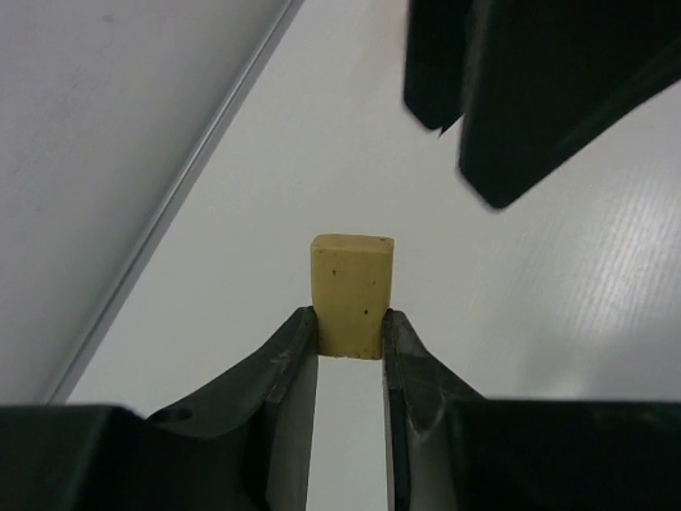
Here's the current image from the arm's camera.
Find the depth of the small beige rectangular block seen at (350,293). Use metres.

0.132 metres

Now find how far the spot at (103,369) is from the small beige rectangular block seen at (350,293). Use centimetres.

47.9 centimetres

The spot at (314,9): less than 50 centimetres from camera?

No

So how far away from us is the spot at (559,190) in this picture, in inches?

15.6 inches

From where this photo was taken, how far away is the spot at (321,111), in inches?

21.3 inches

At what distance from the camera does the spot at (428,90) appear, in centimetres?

12.4 centimetres

